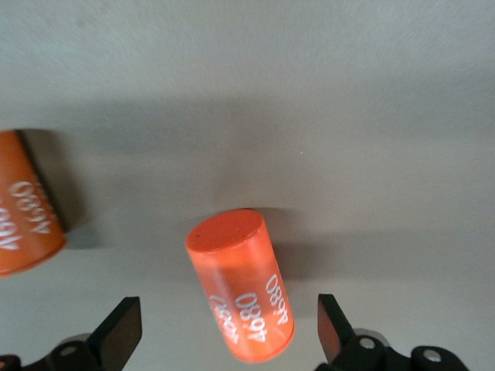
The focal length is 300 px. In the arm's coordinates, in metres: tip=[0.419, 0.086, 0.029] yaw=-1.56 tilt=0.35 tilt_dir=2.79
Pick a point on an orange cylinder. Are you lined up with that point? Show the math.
Orange cylinder: pixel (229, 246)
Going straight down, the gripper lands at: (231, 302)
Offset right in the picture ≈ 0.000 m
Offset up in the picture ≈ 0.034 m
Picture right, in the arm's axes = (cos(yaw), sin(yaw)) = (cos(-1.56), sin(-1.56)) = (0.011, -1.000)
Picture up, in the arm's axes = (-sin(yaw), cos(yaw)) = (1.000, 0.011)
Move = offset right × picture right + offset up × picture up = 0.000 × (0.011, -1.000) + 0.034 × (1.000, 0.011) = (0.034, 0.000) m
Goal = tip + move = (0.419, 0.086) + (0.034, 0.000) = (0.453, 0.086) m
Distance to move = √(0.034² + 0.000²) = 0.034 m
Lined up (within 0.02 m)? 0.034 ≥ 0.02, so no
